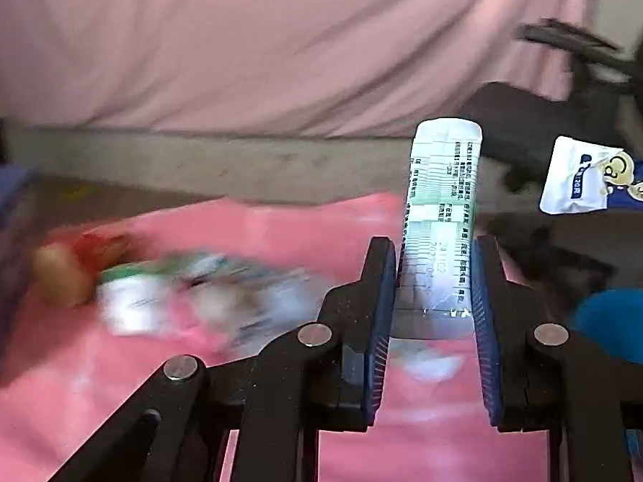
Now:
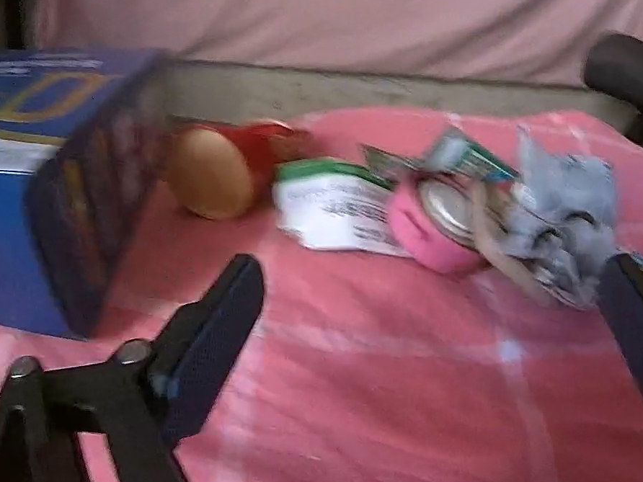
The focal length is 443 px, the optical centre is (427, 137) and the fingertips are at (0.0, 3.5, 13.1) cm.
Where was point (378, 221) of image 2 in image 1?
[168, 312]
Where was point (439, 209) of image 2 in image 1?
[205, 305]
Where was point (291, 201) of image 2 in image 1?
[108, 298]
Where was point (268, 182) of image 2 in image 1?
[94, 284]
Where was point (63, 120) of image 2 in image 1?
out of view
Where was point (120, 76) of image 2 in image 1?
out of view
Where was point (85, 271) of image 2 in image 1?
out of view
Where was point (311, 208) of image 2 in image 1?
[119, 305]
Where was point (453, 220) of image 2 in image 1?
[215, 312]
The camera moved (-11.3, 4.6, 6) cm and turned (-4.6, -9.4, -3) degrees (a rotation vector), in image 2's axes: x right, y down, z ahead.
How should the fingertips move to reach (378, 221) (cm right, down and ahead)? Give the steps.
In image 1: (168, 312)
Lens distortion: too large to triangulate
Depth by eye ≈ 21.0 cm
Right of the camera = (x - centre x) · depth / focal length = (378 - 427) · 21.0 / 443 = -2.3 cm
Down from the camera = (y - centre y) · depth / focal length = (221 - 137) · 21.0 / 443 = 4.0 cm
From the fingertips = (right, down, depth) - fingertips = (-2.3, 4.0, 21.0) - (0.0, 3.5, 13.1) = (-2.3, 0.5, 7.9) cm
If I closed now, would that point be between the fingertips? no
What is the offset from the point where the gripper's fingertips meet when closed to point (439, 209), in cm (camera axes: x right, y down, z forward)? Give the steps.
In image 1: (205, 305)
Lens distortion: too large to triangulate
Depth by eye ≈ 20.8 cm
Right of the camera = (x - centre x) · depth / focal length = (439 - 427) · 20.8 / 443 = 0.6 cm
Down from the camera = (y - centre y) · depth / focal length = (209 - 137) · 20.8 / 443 = 3.4 cm
From the fingertips = (right, down, depth) - fingertips = (0.6, 3.4, 20.8) - (0.0, 3.5, 13.1) = (0.6, -0.1, 7.7) cm
If I closed now, would that point be between the fingertips? no
